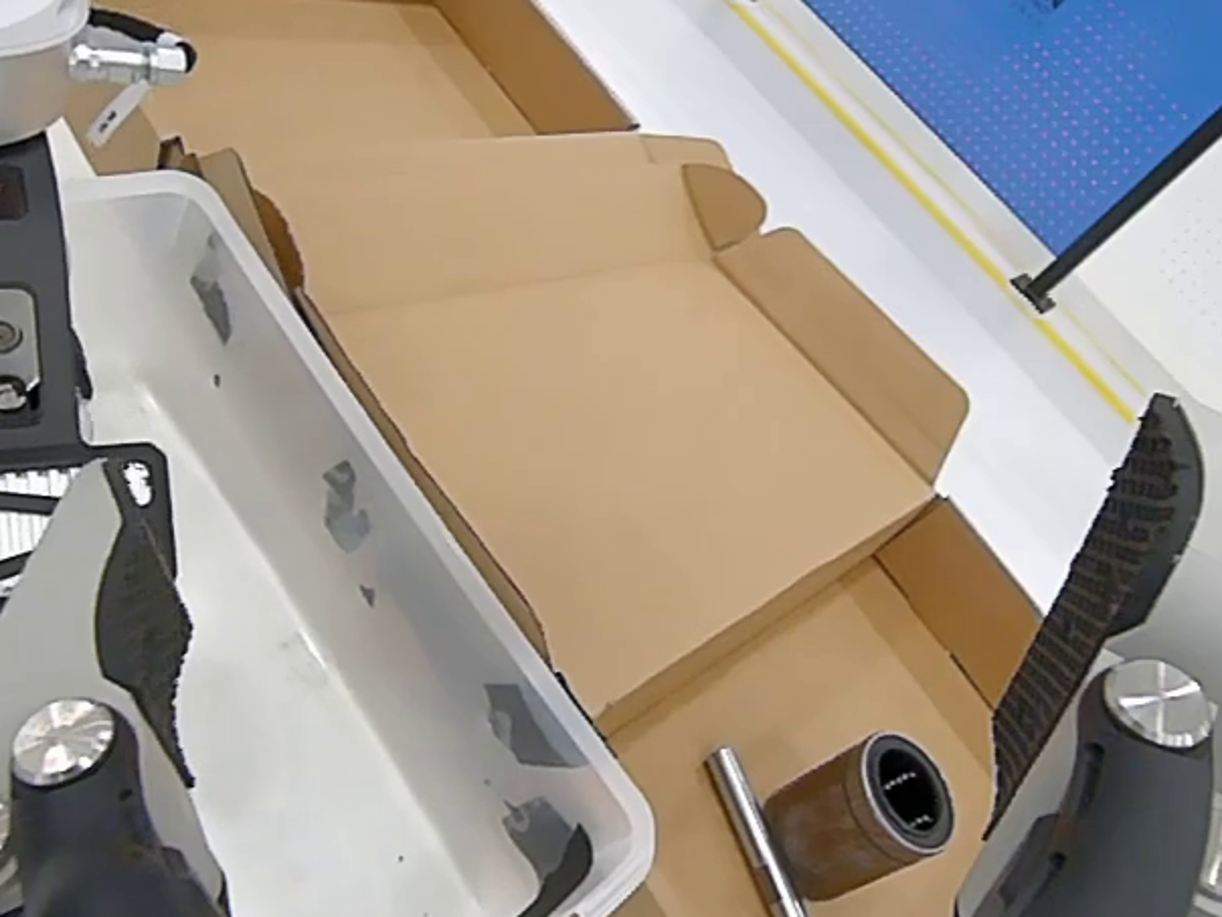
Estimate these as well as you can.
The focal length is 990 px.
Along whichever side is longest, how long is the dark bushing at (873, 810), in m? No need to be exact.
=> close to 0.08 m
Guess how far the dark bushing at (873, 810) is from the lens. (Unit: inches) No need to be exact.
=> Somewhere near 15 in.
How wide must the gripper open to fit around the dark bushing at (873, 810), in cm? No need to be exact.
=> Approximately 5 cm.
